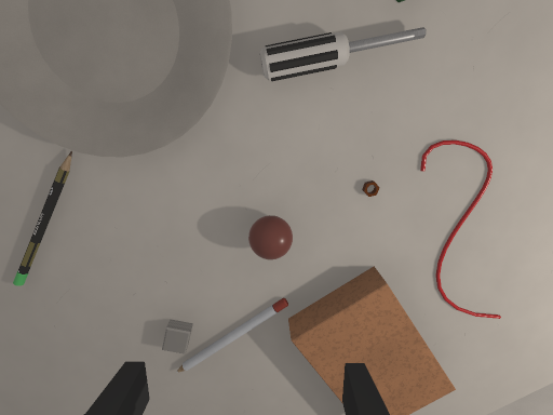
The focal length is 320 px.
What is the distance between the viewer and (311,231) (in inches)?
12.10

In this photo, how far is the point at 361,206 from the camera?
30.3 centimetres

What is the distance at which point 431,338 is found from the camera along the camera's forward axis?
0.352 m

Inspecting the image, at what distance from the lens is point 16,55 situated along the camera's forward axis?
0.242 metres

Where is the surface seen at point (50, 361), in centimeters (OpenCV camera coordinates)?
(-23.9, 16.3, 33.5)

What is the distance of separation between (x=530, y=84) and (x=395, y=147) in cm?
12.7

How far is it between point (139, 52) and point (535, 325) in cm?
48.4

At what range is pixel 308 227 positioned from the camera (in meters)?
0.306

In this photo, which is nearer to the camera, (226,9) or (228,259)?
(226,9)

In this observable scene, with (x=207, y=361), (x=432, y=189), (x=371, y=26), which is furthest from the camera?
(x=207, y=361)

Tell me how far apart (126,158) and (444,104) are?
28.3cm

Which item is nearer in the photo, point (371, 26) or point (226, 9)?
point (226, 9)

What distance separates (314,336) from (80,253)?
0.776ft

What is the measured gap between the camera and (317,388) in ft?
1.195

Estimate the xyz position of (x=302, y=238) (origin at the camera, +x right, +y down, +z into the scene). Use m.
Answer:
(0.026, 0.030, 0.309)

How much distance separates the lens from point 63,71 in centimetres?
25.2

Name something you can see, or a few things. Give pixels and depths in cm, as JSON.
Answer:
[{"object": "screwdriver", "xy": [322, 52], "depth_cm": 23.9}, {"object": "pencil", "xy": [43, 222], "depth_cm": 28.2}, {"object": "nut", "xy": [375, 188], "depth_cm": 29.4}, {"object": "ball", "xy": [270, 237], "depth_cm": 26.5}, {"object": "pen", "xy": [233, 334], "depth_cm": 32.7}, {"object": "box", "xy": [372, 339], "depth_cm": 30.5}]

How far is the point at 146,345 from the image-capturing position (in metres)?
0.335
